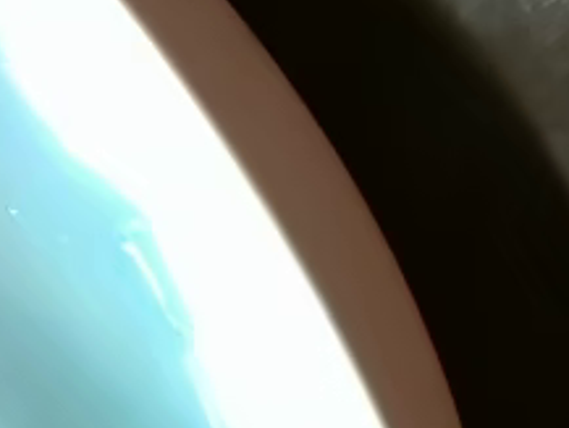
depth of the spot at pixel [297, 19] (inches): 3.2
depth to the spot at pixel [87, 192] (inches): 4.0
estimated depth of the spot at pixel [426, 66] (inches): 2.9
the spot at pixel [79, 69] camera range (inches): 3.7
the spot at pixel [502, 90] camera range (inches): 2.8
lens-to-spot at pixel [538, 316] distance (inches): 3.0
